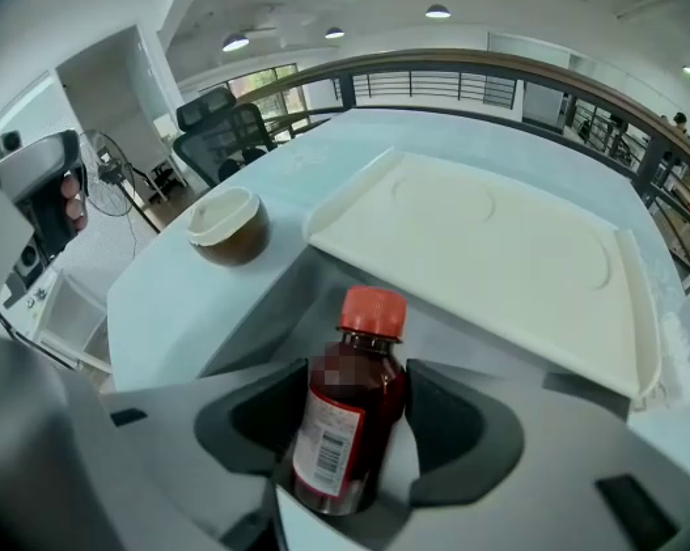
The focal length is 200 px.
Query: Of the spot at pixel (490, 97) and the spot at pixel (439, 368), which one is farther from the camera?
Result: the spot at pixel (490, 97)
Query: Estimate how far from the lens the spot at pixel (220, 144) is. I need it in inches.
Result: 33.8 inches
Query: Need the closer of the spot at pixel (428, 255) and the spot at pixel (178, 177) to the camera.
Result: the spot at pixel (428, 255)
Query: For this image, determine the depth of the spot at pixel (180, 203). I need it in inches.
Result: 108.6 inches
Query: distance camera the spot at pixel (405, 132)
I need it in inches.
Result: 16.8 inches
